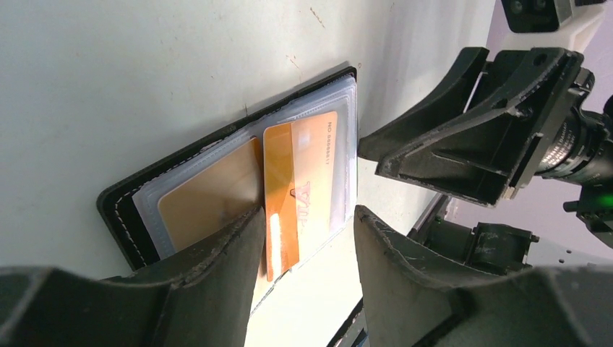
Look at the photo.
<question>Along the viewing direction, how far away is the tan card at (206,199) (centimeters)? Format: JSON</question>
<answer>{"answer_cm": 12.0}</answer>
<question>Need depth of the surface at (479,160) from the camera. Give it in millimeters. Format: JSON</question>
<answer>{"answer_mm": 204}</answer>
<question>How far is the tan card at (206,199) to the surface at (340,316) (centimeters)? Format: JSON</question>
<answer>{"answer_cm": 23.4}</answer>
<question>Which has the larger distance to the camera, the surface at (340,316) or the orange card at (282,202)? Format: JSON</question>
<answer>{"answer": "surface at (340,316)"}</answer>
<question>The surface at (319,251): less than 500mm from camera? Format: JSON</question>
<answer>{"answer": true}</answer>
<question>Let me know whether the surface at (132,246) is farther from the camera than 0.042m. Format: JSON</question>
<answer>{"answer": true}</answer>
